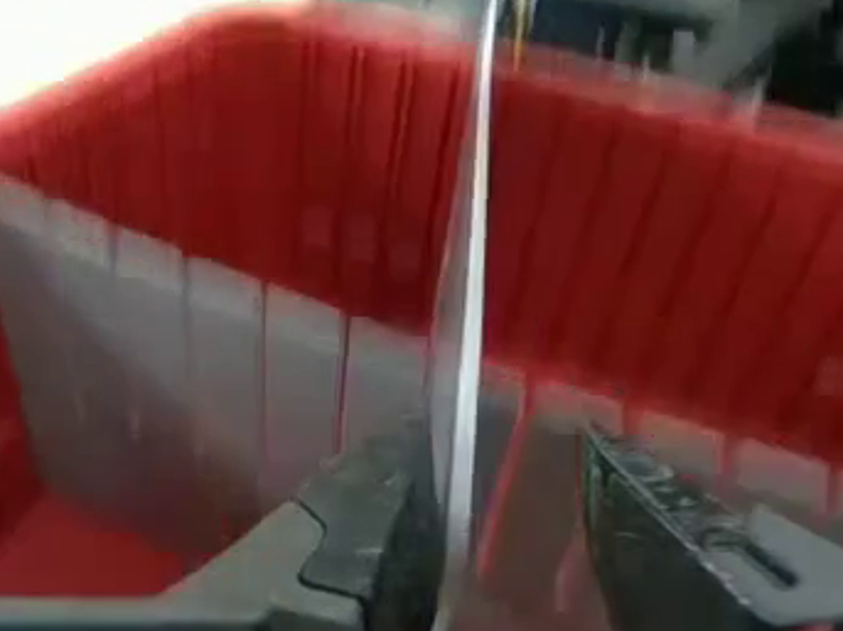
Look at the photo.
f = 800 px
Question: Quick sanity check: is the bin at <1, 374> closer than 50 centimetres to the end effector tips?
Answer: yes

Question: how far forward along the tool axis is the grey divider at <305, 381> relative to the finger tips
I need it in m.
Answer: 0.156 metres in the pointing direction.

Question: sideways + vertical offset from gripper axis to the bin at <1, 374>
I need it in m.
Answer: You'd move 0.184 metres left and 0.086 metres down.

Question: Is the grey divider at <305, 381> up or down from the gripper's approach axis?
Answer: The gripper should go down.

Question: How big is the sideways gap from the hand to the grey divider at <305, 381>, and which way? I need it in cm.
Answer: From here, 5.2 centimetres left.

